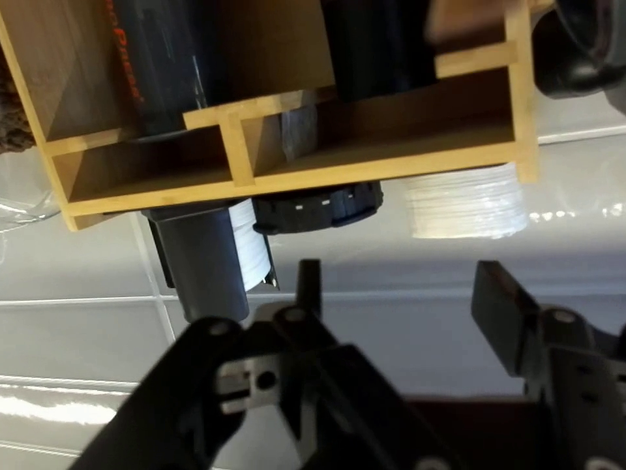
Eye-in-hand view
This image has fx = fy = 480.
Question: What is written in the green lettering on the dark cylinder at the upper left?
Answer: The lettering is orange, not green.

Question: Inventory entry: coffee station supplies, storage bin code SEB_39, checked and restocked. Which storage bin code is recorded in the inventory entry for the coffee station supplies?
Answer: The recorded storage bin code is SEB_39.

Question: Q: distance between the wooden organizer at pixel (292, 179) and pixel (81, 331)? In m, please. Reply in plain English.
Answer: ~0.401 m

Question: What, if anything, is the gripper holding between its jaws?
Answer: The gripper is not holding anything between its jaws.

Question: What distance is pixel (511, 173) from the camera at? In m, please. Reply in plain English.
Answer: Close to 0.241 m.

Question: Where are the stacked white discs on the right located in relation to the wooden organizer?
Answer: They are next to the wooden organizer, just beyond its lower edge in the image.

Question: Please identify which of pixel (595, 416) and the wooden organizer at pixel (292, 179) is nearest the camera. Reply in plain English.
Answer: The closer one is pixel (595, 416).

